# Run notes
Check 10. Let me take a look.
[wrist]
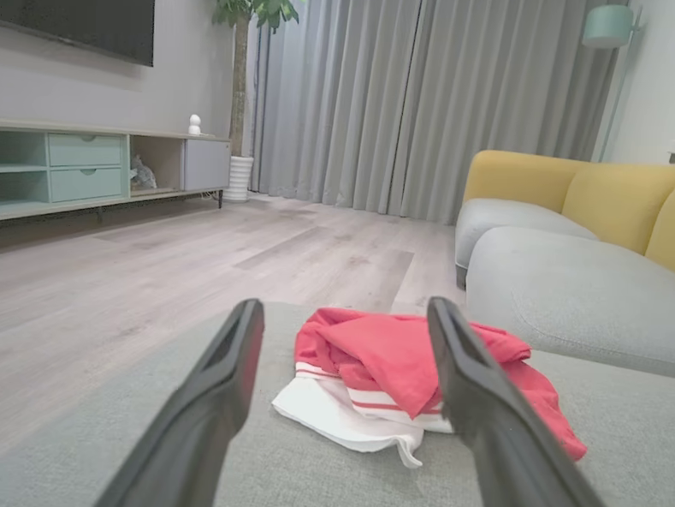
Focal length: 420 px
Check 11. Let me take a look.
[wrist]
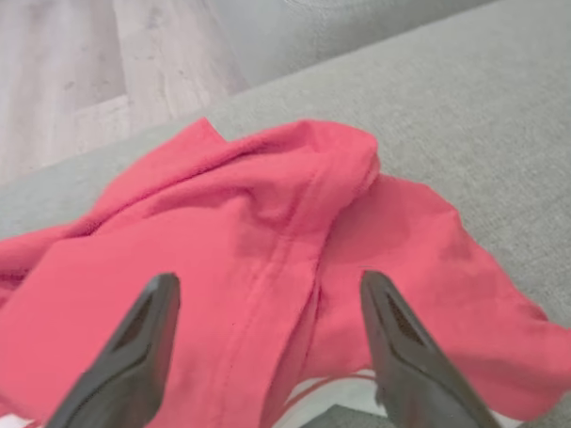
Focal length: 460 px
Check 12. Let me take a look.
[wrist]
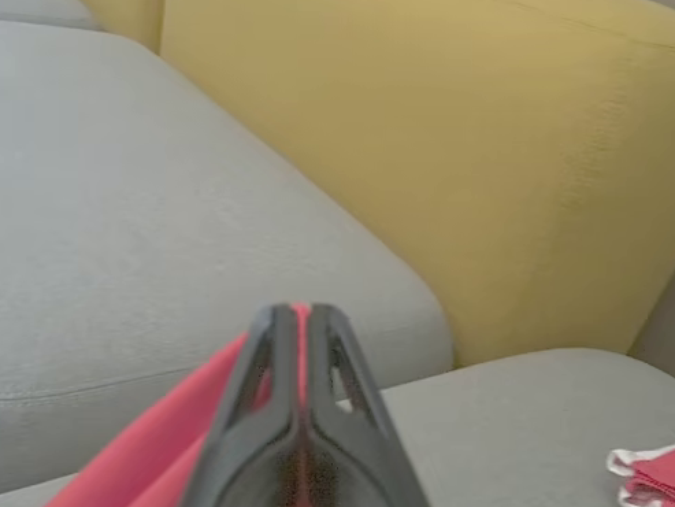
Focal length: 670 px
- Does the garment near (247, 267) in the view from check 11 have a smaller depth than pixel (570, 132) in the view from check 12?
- Yes.
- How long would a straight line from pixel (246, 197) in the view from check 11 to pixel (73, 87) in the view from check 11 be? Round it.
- Roughly 1.2 metres.
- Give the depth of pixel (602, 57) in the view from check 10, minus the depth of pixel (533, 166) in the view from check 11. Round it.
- 3.0 metres.
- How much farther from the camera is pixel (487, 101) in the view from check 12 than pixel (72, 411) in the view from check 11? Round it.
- 0.7 metres.
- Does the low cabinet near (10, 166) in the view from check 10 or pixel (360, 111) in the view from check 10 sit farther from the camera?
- Pixel (360, 111) in the view from check 10.
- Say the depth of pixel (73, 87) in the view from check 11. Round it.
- Roughly 1.2 metres.
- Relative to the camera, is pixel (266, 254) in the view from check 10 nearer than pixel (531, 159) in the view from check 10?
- Yes.
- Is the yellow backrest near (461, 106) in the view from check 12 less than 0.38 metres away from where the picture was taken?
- No.
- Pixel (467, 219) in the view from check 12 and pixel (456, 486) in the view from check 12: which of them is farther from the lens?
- Pixel (467, 219) in the view from check 12.
